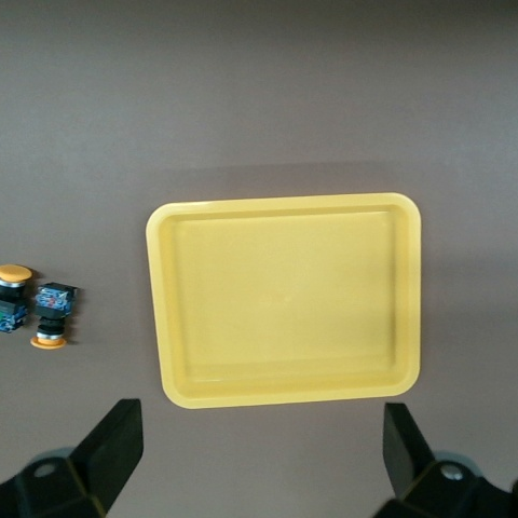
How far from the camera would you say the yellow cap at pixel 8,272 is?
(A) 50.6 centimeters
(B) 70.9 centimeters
A
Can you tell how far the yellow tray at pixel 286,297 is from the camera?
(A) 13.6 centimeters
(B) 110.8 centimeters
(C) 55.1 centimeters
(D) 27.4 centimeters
C
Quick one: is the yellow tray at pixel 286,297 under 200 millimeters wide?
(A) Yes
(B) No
B
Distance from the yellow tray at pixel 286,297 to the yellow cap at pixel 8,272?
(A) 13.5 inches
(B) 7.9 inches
A
